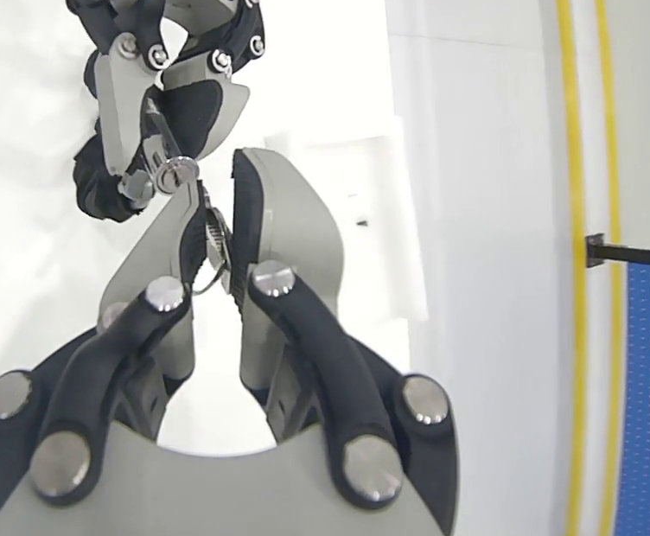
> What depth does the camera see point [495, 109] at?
159.7 centimetres.
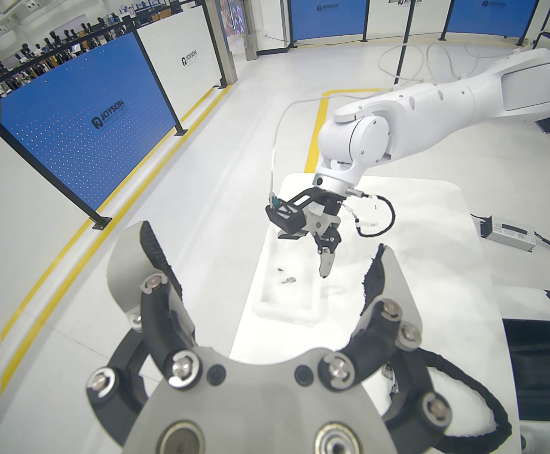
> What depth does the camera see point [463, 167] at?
152.0 centimetres.
